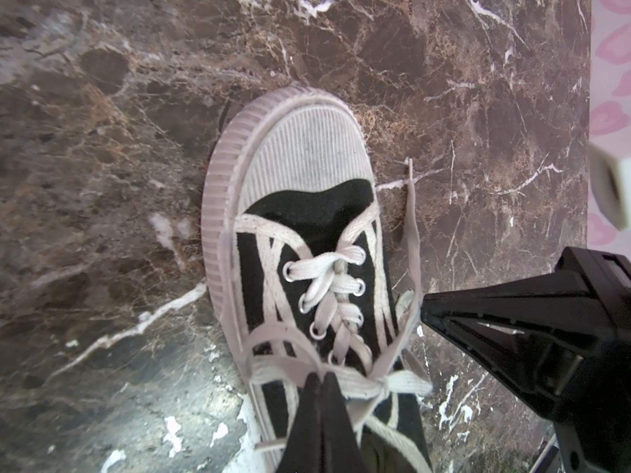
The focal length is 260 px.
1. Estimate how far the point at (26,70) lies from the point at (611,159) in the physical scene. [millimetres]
228
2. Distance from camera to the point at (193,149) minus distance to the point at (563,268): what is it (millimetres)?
-26
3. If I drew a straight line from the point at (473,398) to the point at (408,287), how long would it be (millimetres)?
174
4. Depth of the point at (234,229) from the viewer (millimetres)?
111
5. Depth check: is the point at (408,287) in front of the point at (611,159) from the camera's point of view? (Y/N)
N
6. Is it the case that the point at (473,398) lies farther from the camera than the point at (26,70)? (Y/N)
Y
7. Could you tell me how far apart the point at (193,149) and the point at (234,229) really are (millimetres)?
51
